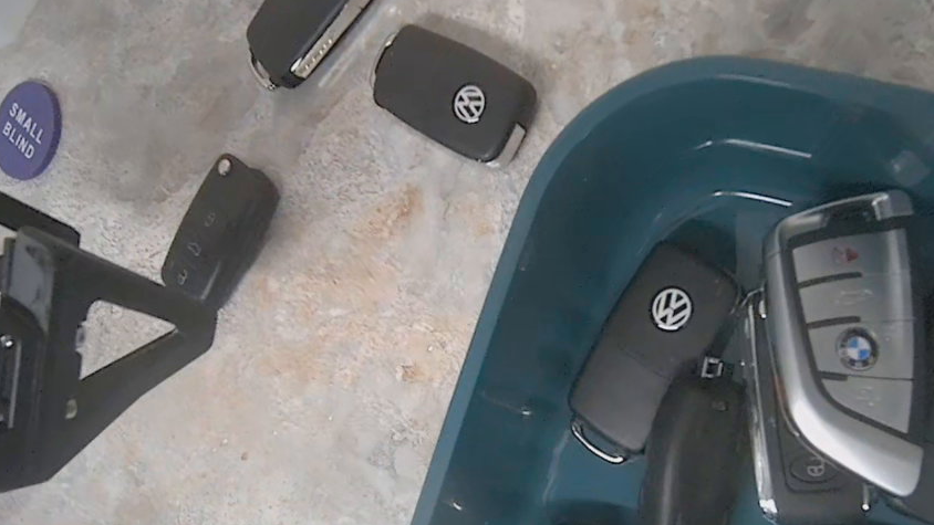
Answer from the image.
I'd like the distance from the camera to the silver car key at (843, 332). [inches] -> 8.0 in
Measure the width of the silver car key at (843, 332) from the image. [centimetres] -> 3.9 cm
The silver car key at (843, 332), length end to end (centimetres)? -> 7.2 cm
